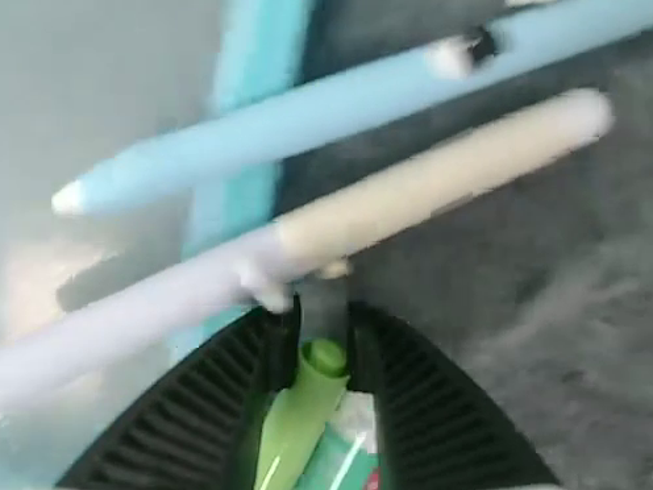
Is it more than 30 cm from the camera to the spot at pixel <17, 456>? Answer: no
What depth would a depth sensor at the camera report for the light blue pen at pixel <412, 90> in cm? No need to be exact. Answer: 11 cm
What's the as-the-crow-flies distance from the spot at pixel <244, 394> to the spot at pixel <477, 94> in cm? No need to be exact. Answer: 8 cm
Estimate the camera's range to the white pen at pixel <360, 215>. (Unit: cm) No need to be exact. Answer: 12 cm
